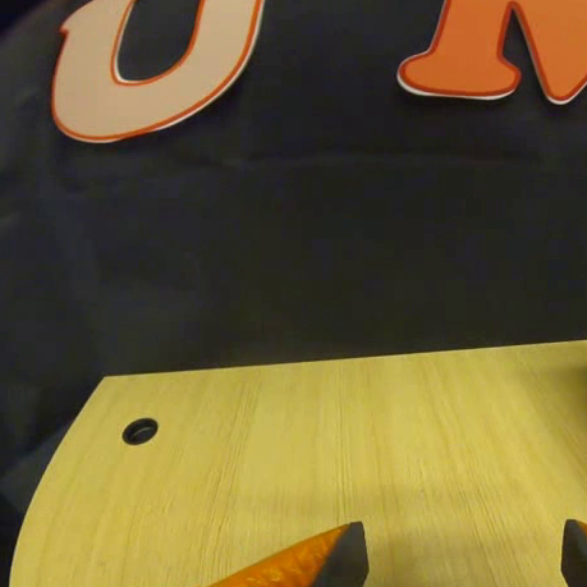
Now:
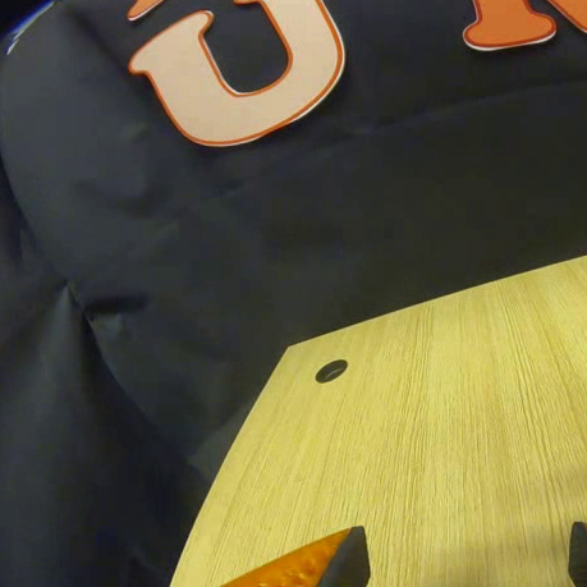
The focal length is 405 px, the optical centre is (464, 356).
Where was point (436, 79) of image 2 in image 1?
[339, 117]
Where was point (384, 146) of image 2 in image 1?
[249, 185]
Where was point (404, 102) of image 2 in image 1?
[291, 137]
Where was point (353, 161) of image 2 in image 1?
[211, 196]
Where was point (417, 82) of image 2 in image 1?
[316, 115]
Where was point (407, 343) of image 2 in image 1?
[220, 417]
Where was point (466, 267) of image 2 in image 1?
[302, 342]
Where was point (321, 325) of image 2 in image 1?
[141, 365]
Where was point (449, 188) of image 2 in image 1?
[306, 252]
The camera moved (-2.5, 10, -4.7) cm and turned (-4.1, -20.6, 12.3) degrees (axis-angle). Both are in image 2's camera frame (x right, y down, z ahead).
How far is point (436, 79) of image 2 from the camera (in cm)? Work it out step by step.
Match in image 1: (339, 117)
Lens distortion: too large to triangulate
Estimated depth ≈ 34.1 cm
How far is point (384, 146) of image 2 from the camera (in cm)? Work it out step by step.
Match in image 1: (249, 185)
Lens distortion: too large to triangulate
Estimated depth ≈ 39.0 cm
